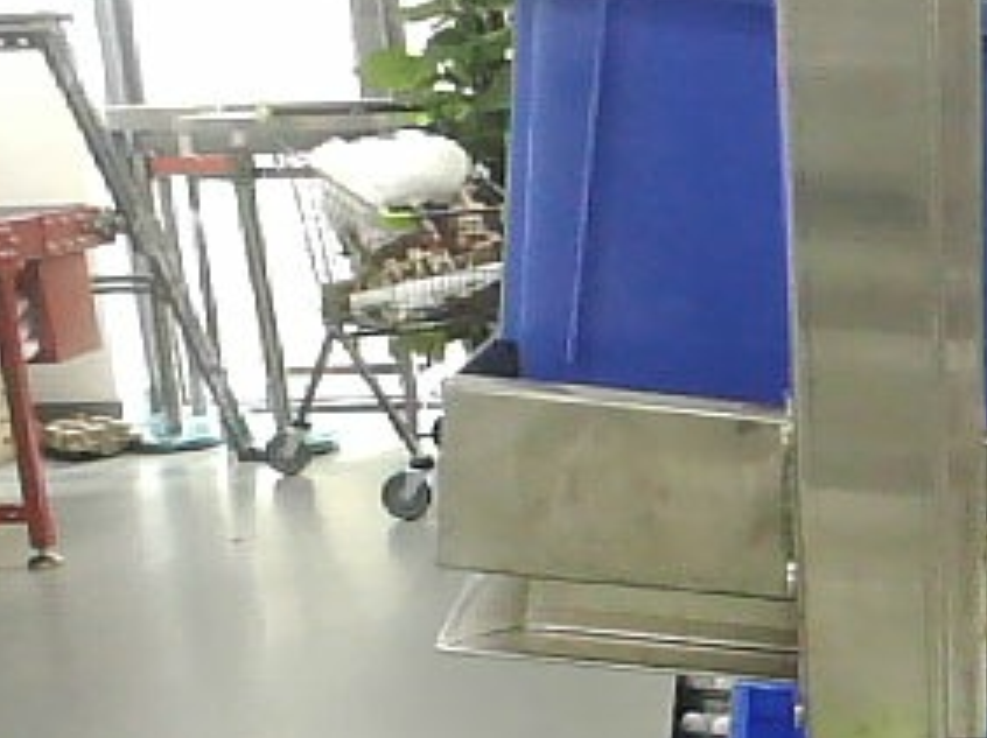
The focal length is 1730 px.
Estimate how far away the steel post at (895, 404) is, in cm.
55.0
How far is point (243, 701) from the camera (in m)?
2.554
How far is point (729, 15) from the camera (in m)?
0.619
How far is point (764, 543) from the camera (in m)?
0.601
